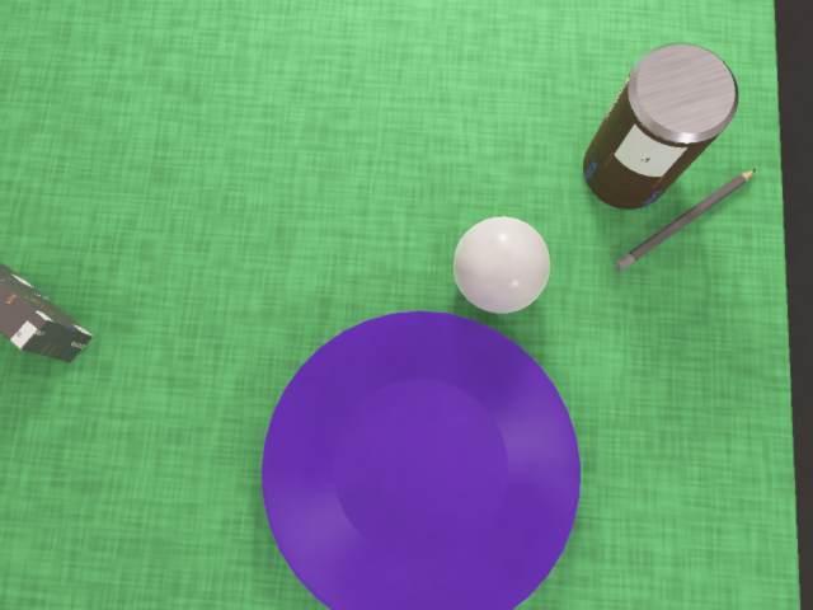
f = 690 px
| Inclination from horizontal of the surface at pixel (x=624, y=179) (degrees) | 90 |
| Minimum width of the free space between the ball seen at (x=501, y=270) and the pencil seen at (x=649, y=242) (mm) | 59 |
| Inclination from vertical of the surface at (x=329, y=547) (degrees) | 65 |
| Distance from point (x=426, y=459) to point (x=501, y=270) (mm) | 143 |
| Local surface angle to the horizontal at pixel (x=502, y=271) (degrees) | 23 |
